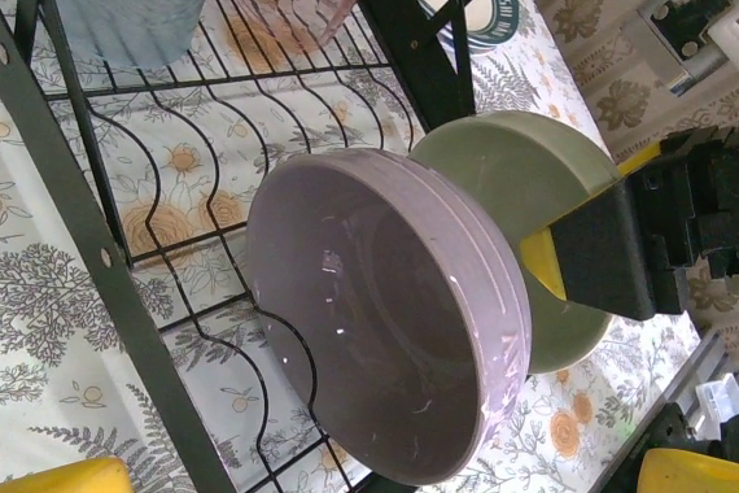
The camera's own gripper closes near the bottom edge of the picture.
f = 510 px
### Teleop check — nudging the hand 20 cm forward, would it still be short of the bowl at (x=392, y=274)?
No

### How far should I advance the hand so its fingertips are level with the dish rack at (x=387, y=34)? [centimetres] Leave out the unit.
38.5

### how far sideways is the dish rack from the tool tip
[centimetres] Leave out the unit. Count left as positive.
-0.8

### Where does the bowl at (x=392, y=274) sit laterally compared with the fingertips? [centimetres] Leave out the unit. Count left as positive.
-0.8

### What vertical correction in the tool frame aligns the tool tip with the dish rack? [centimetres] Leave out the unit. Count up as positive.
+8.3

